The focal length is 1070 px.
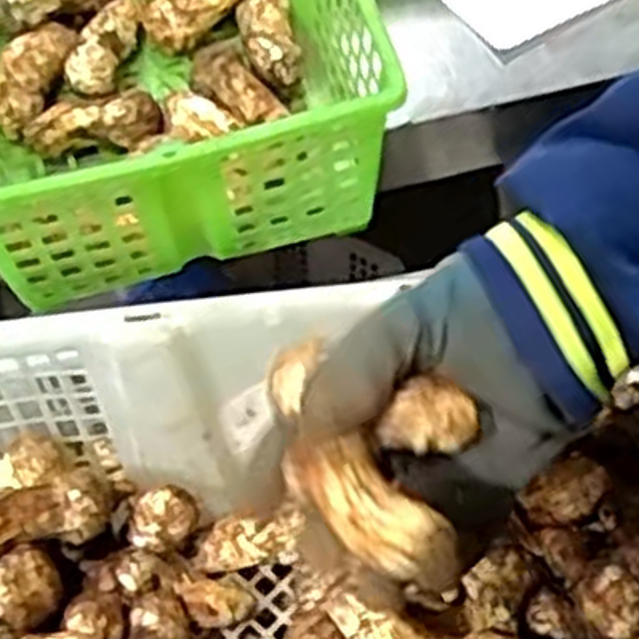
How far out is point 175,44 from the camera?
0.609m

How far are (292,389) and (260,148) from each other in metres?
0.124

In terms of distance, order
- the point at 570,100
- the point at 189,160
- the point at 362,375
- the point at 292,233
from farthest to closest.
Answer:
the point at 570,100
the point at 292,233
the point at 189,160
the point at 362,375

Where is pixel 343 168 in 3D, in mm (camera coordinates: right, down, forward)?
(11, -71, 503)

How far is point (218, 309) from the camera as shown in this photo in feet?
1.559

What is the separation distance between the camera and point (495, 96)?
597 millimetres

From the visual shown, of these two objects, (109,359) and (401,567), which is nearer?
(401,567)

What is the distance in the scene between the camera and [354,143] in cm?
48.7

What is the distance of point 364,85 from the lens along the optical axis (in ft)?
1.692

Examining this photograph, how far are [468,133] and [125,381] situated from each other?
24.9 cm

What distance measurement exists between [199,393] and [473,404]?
0.487 feet

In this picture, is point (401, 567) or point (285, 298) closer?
point (401, 567)

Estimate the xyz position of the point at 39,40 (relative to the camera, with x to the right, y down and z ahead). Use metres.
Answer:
(-0.157, -0.156, 0.593)

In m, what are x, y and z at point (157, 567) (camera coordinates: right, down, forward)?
(-0.080, 0.122, 0.523)

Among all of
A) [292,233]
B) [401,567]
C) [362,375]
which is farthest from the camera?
[292,233]

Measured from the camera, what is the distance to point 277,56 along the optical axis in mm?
569

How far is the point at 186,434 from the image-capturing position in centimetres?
52.2

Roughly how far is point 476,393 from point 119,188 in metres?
0.177

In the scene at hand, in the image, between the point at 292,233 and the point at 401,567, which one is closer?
the point at 401,567

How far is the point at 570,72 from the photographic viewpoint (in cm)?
60.0

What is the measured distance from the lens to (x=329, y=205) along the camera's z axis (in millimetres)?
524

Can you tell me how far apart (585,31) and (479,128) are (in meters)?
0.082

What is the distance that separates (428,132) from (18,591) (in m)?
0.327
